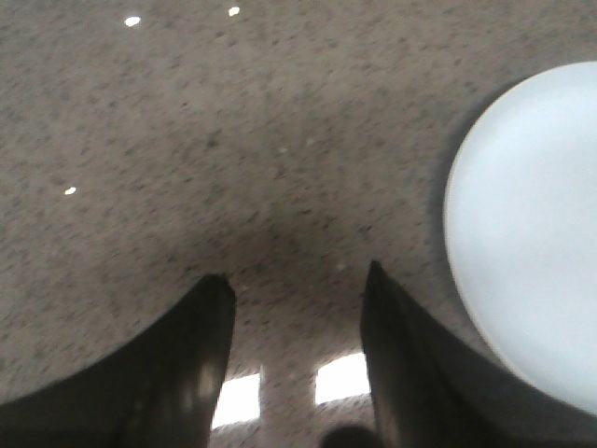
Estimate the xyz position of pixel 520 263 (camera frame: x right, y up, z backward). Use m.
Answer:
(0.112, -0.031, -0.234)

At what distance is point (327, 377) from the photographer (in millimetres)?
224

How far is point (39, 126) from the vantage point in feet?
0.799

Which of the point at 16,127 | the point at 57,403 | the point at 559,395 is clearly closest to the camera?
the point at 57,403

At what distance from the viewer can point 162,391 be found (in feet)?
0.248

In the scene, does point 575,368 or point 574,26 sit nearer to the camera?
point 575,368

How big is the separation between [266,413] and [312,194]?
109 millimetres

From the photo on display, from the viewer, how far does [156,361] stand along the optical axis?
7.7 centimetres

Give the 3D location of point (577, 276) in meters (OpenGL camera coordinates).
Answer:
(0.141, -0.037, -0.234)

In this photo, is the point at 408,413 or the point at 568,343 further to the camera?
the point at 568,343

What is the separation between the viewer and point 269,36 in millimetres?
256

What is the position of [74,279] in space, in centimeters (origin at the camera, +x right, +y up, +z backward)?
(-11.2, -3.8, -23.0)

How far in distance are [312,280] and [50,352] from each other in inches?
5.18

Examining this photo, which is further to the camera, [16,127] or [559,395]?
[16,127]

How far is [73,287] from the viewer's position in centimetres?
22.9

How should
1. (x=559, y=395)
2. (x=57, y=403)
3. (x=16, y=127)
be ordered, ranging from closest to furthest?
(x=57, y=403)
(x=559, y=395)
(x=16, y=127)

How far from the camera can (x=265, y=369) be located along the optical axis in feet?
0.737

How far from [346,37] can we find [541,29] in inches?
4.32

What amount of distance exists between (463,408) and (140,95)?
0.752 feet

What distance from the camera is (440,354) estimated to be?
8.2 cm

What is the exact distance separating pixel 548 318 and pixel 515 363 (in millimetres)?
33

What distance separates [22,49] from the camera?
0.824 feet

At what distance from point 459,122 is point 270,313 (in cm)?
14.3
